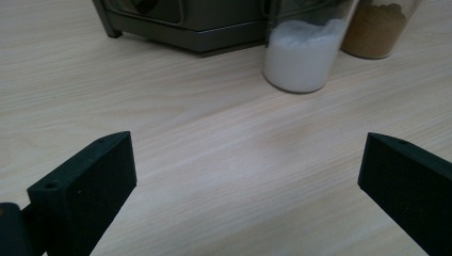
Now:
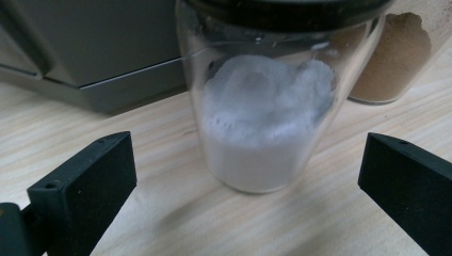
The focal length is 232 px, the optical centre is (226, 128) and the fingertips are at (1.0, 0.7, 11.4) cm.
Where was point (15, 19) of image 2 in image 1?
out of view
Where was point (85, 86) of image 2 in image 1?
[201, 32]
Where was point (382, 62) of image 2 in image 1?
[373, 28]
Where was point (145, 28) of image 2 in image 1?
out of view
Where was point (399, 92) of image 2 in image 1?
[386, 50]
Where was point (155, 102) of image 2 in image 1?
[233, 52]
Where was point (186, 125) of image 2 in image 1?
[251, 63]
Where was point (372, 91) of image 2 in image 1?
[368, 48]
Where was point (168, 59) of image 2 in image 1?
[249, 20]
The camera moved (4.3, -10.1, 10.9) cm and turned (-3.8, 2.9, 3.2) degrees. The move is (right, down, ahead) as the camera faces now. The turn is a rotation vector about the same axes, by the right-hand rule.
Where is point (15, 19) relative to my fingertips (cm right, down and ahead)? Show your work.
Same point in image 1: out of view, so can't triangulate
Depth by eye: about 12.1 cm
Right of the camera = (x - centre x) * depth / focal length = (15 - 226) * 12.1 / 232 = -11.0 cm
Down from the camera = (y - centre y) * depth / focal length = (19 - 128) * 12.1 / 232 = -5.7 cm
Offset = (right, down, depth) - fingertips = (-11.0, -5.7, 12.1) - (1.0, 0.7, 11.4) = (-12.0, -6.4, 0.7) cm
Between the fingers? no
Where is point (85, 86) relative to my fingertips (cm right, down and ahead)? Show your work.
Same point in image 1: (201, 32)
Lens distortion: small
With the camera's turn undone = (201, 32) rotated by (3.8, -2.9, -3.2) degrees = (182, 15)
Shift in x = 182 - 85 = 97 px
Pixels from centre = 182 - 226 = -44 px
Depth = (focal length * move right - pixels from centre * move ahead) / shift = (232 * 4.3 - (-44) * 10.9) / 97 = (997.6 - (-479.6)) / 97 = 1477.2 / 97 = 15.2 cm
Right of the camera = (x - centre x) * depth / focal length = (85 - 226) * 15.2 / 232 = -9.2 cm
Down from the camera = (y - centre y) * depth / focal length = (86 - 128) * 15.2 / 232 = -2.8 cm
Offset = (right, down, depth) - fingertips = (-9.2, -2.8, 15.2) - (1.0, 0.7, 11.4) = (-10.2, -3.5, 3.8) cm
Between the fingers? no
